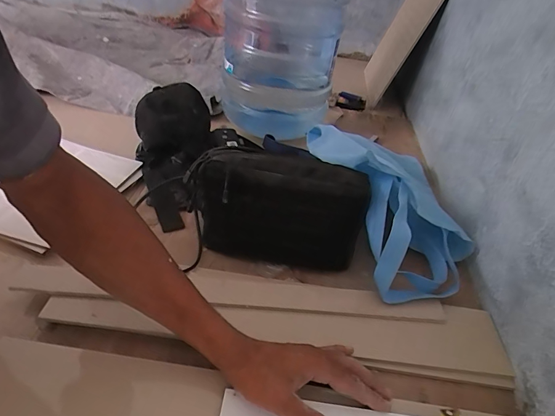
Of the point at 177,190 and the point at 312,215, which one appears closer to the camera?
the point at 312,215

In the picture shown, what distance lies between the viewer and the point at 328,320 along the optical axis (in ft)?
1.632

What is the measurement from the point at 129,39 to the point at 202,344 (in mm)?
1216

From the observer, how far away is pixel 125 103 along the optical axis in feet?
3.016

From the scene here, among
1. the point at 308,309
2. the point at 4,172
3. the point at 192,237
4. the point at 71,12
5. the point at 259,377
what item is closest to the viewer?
the point at 4,172

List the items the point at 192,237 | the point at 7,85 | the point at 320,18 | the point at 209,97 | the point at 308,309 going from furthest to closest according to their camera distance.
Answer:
the point at 209,97 > the point at 320,18 > the point at 192,237 > the point at 308,309 > the point at 7,85

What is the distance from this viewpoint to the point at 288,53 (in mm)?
754

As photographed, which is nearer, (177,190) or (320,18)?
(177,190)

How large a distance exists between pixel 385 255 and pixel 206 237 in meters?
0.269

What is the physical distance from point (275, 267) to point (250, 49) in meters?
0.447

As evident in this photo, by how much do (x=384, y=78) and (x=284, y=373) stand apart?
118.4 cm

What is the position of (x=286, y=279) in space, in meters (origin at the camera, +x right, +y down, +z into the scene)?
(0.013, 0.107, 0.546)

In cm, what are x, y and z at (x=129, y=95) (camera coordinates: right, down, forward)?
(-36.9, -28.1, 92.0)

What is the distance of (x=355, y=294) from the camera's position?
1.709 ft

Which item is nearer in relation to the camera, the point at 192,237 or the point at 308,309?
the point at 308,309

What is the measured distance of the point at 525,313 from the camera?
1.520ft

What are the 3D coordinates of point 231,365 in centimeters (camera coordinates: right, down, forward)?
(-4.8, 16.5, 38.3)

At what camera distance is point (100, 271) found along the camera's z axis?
36.7cm

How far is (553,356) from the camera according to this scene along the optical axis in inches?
16.01

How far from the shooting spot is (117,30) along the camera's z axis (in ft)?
4.413

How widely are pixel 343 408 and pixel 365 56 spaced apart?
135.3cm

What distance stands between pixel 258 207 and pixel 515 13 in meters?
0.588

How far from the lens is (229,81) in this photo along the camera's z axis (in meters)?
0.811
